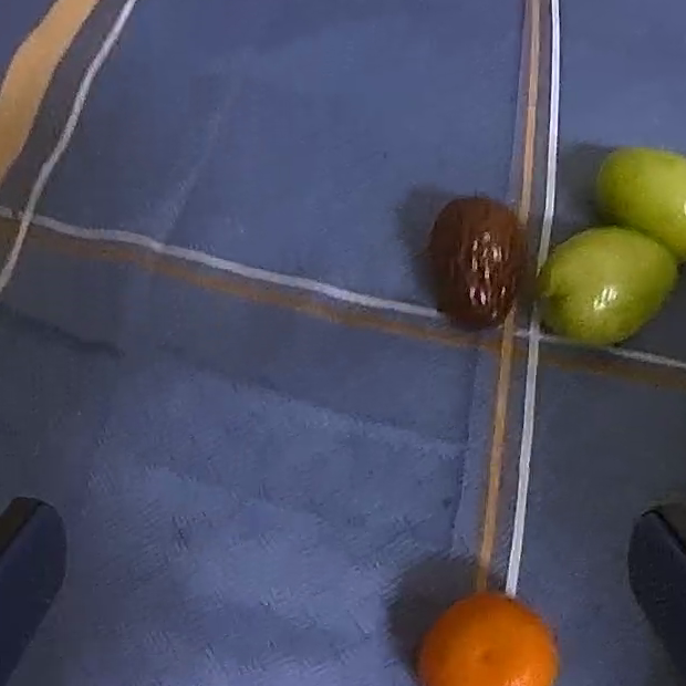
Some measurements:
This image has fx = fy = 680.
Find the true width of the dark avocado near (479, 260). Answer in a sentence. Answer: That'd be about 1.4 in.
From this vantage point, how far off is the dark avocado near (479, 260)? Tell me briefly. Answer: 8.3 in.
